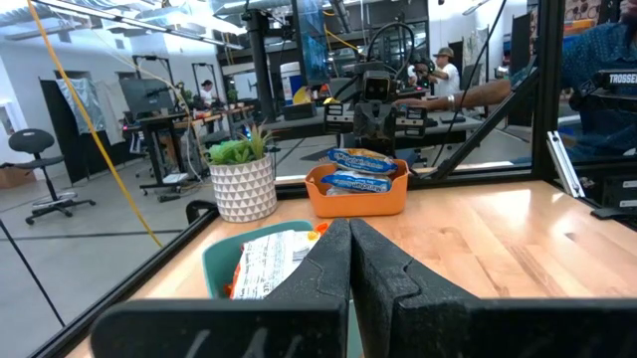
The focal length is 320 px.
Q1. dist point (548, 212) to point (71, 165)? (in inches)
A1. about 259.9 in

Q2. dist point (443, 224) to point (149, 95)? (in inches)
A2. about 183.0 in

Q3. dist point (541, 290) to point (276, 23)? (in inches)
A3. about 43.7 in

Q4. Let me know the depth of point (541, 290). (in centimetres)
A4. about 36.5 cm

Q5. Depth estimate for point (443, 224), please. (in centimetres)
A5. about 56.2 cm

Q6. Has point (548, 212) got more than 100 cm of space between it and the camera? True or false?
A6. false

